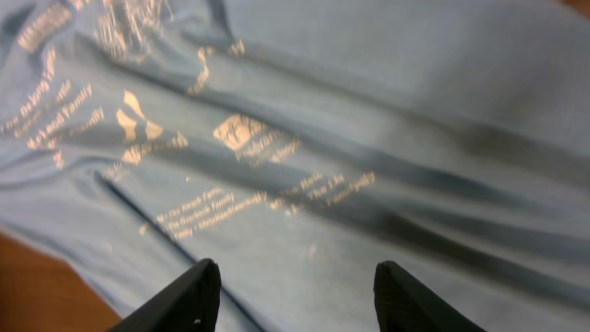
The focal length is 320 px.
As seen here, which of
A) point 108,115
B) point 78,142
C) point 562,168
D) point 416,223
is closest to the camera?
point 562,168

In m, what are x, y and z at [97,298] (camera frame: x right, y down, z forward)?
(-0.193, 0.129, 0.309)

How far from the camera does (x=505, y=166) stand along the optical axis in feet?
0.476

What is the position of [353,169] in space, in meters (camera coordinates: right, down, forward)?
(0.033, 0.002, 0.176)

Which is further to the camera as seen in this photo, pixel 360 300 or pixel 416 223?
pixel 360 300

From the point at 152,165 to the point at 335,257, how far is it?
153 millimetres

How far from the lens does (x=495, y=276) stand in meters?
0.156

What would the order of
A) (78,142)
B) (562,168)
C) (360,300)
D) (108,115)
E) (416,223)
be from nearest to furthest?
(562,168), (416,223), (360,300), (108,115), (78,142)

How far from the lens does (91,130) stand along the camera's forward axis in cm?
26.4

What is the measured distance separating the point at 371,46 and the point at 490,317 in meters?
0.151

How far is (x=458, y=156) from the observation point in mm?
153

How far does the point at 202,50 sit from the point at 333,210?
0.131 metres

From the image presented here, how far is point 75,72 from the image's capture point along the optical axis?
258 millimetres

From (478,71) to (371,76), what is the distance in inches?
1.91

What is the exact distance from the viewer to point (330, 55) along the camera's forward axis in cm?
16.9

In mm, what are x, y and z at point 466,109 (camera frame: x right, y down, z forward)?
(81, -27, 147)

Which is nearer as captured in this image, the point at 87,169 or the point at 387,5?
the point at 387,5

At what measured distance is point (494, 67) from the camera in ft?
0.457

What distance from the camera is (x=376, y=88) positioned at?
16.2 cm

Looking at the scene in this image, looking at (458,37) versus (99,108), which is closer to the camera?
(458,37)

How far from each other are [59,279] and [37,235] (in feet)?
0.175

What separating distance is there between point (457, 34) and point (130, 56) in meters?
0.214

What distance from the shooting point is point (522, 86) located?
0.448ft
